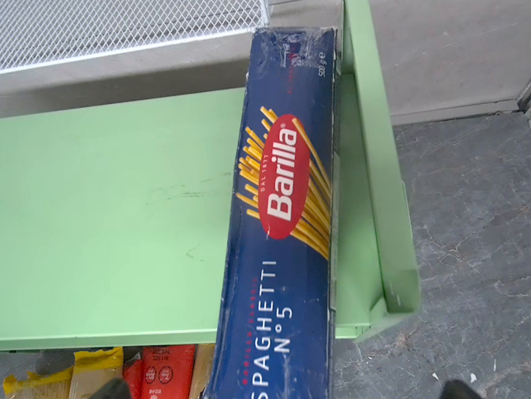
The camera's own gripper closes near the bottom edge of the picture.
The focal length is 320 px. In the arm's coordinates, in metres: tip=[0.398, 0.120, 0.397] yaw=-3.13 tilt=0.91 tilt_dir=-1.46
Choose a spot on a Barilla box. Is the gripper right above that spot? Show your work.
Barilla box: at (266, 391)
Spot straight below the gripper: (308, 384)
Offset right in the picture ≈ -0.022 m
Offset up in the picture ≈ -0.004 m
Picture right, in the arm's axes = (cos(yaw), sin(yaw)) = (cos(-3.13), sin(-3.13)) = (-1.000, -0.012)
Picture up, in the arm's axes = (-sin(yaw), cos(yaw)) = (0.012, -1.000)
Move = offset right × picture right + offset up × picture up = -0.022 × (-1.000, -0.012) + (-0.004) × (0.012, -1.000) = (0.022, 0.004) m
New position = tip + move = (0.398, 0.120) + (0.022, 0.004) = (0.420, 0.124) m
Length of the move = √(0.022² + 0.004²) = 0.022 m
Lined up (within 0.02 m)? 0.022 ≥ 0.02, so no
